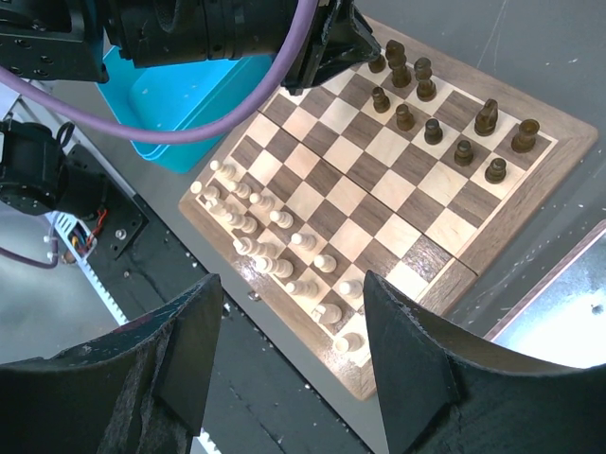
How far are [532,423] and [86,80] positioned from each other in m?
0.276

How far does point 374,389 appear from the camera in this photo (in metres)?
0.308

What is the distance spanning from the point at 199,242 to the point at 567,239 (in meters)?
0.363

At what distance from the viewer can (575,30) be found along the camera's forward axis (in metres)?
0.323

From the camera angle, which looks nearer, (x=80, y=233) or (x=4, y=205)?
(x=80, y=233)

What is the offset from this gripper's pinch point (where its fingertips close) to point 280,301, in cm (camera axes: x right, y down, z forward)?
(-1.8, 4.8, 20.9)

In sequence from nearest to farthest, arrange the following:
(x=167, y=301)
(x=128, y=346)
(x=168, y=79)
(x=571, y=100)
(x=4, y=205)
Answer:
(x=128, y=346) → (x=571, y=100) → (x=167, y=301) → (x=168, y=79) → (x=4, y=205)

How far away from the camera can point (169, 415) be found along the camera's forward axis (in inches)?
3.45

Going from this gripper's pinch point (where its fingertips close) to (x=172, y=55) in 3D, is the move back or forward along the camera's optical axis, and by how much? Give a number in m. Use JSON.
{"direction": "forward", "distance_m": 0.084}

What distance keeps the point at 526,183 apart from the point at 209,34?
25.8cm

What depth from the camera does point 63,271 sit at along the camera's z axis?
1.687ft

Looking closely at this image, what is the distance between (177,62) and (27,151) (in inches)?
10.08

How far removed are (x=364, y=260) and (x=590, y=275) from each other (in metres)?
0.174

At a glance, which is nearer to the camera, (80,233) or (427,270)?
(427,270)

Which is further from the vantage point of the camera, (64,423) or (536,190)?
(536,190)

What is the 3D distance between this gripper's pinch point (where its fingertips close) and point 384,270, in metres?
0.189

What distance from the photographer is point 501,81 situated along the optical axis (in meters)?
0.338

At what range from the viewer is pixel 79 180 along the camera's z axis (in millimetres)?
458

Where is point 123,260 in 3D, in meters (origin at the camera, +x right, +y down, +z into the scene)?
(-0.228, 0.039, 0.470)

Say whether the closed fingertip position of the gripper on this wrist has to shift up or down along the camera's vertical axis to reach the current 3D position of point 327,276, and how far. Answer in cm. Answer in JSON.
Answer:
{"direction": "down", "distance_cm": 2.3}

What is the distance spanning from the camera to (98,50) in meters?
0.220

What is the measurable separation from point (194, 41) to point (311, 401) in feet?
1.029

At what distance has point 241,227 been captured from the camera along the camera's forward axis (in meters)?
0.376

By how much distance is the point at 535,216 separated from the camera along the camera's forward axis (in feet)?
1.004

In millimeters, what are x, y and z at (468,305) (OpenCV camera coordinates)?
(140, 64, 313)

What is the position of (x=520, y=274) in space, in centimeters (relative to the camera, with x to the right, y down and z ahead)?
(17.9, 3.7, 30.3)

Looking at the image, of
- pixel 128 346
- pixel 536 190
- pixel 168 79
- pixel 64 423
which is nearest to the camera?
pixel 64 423
